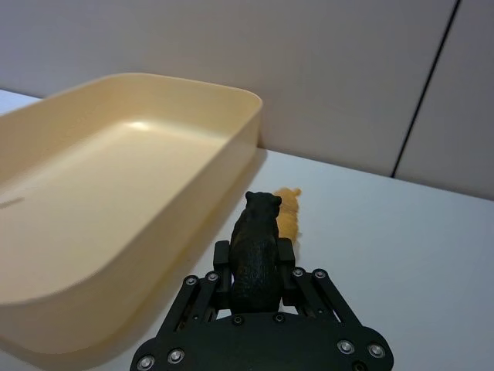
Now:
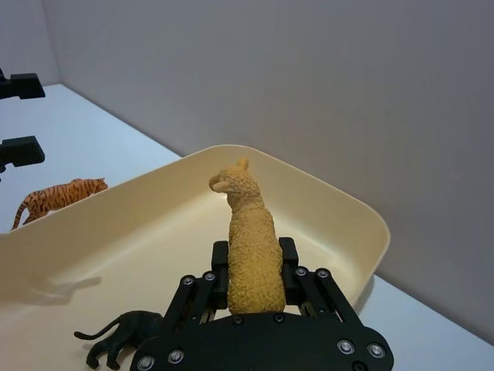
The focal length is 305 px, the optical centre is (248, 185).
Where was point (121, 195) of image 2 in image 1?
[27, 123]
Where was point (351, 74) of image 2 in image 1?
out of view
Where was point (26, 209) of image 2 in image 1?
out of view
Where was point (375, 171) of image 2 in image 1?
[243, 59]
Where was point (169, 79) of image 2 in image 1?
[50, 31]
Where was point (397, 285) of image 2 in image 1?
[287, 152]
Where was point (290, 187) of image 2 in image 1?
[185, 97]
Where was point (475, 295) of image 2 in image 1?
[335, 136]
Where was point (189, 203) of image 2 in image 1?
[99, 134]
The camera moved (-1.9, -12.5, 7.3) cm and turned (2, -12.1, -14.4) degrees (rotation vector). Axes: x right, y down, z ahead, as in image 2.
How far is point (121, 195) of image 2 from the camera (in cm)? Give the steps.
In image 1: (27, 123)
Lens distortion: small
With the camera's turn undone = (27, 123) rotated by (-2, 12.1, 14.4) degrees = (132, 101)
Disparity in y = 101 - 195 = -94 px
Pixels from centre = 101 - 185 = -84 px
Depth = (focal length * move down - pixels from centre * move ahead) / disparity = (305 * (-12.5) - (-84) * 7.3) / (-94) = (-3812.5 - (-613.2)) / (-94) = -3199.3 / (-94) = 34.0 cm
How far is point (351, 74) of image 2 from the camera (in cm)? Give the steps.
In image 1: out of view, so can't triangulate
Depth by eye: about 29.9 cm
